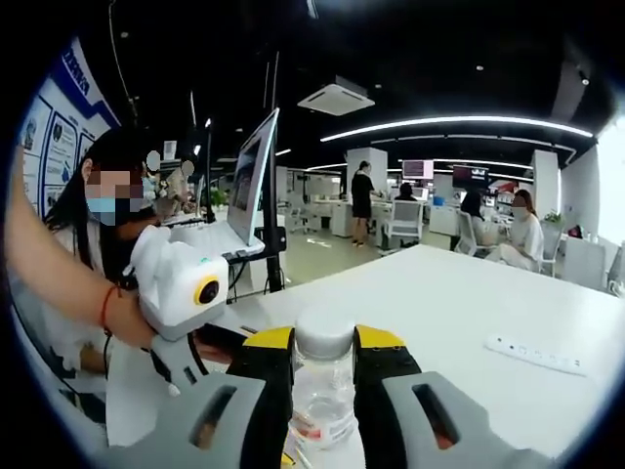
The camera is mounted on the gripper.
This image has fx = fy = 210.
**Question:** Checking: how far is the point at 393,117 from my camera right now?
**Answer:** 141.6 inches

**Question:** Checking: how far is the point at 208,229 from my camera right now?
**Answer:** 19.8 inches

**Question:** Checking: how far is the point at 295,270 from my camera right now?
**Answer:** 104.6 inches

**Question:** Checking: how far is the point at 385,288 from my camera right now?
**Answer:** 20.1 inches

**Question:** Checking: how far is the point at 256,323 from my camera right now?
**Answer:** 14.0 inches

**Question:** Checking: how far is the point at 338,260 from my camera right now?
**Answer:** 118.9 inches

